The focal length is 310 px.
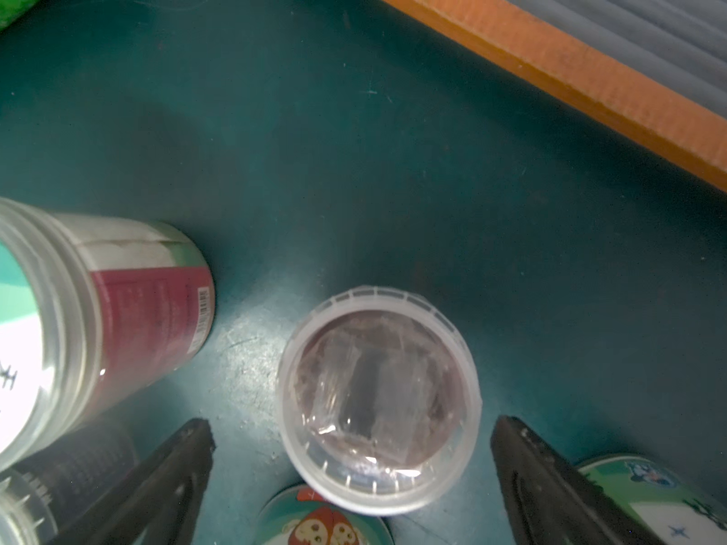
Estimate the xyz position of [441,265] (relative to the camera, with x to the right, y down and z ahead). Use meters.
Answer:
(0.041, -0.004, 0.165)

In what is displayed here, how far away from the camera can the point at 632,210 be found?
0.524 feet

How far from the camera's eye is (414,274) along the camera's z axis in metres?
0.17

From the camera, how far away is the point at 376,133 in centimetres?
16.3

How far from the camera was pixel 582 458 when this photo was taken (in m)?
0.17

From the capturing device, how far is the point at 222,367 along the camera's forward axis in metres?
0.17

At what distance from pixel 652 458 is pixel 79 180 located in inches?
13.53

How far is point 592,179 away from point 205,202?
0.20 m

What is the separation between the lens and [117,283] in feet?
0.34

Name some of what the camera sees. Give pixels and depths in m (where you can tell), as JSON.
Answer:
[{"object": "seed container", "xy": [377, 400]}, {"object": "cartoon-lid jar", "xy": [321, 523], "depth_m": 0.145}]

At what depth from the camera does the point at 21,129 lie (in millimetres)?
170

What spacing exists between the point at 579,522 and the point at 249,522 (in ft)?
0.58

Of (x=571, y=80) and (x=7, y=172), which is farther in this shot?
(x=7, y=172)

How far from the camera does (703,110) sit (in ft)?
0.44

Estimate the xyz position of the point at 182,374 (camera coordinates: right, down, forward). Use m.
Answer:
(-0.106, 0.055, 0.174)

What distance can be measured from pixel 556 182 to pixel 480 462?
0.14m

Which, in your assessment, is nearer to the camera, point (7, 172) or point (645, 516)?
point (645, 516)
